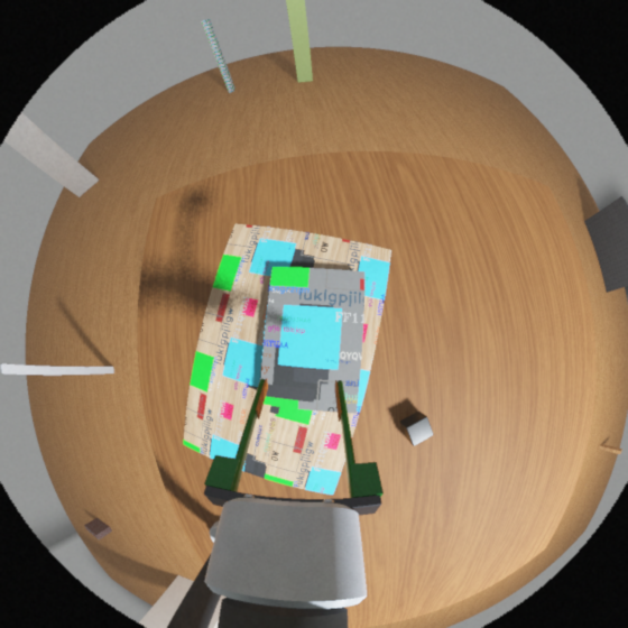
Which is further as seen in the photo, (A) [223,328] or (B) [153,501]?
(B) [153,501]

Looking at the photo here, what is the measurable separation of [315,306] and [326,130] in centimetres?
154.7

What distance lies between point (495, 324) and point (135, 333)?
5.095ft

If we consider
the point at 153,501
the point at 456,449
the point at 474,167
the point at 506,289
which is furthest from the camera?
the point at 153,501

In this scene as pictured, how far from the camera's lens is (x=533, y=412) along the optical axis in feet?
0.783

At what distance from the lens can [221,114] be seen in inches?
51.56

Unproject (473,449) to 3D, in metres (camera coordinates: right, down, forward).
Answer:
(0.258, 0.218, 0.244)

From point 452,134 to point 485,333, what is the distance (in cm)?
193.9

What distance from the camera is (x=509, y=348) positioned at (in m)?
0.265

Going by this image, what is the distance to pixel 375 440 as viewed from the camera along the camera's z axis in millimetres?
262

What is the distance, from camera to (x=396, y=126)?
3.769 ft

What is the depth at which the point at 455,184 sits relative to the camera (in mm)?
317

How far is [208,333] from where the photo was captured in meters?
0.299

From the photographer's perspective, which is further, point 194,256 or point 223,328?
point 194,256

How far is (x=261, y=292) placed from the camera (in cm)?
30.3

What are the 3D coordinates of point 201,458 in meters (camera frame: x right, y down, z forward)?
(-0.181, 0.231, 0.270)

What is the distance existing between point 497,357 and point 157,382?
559mm
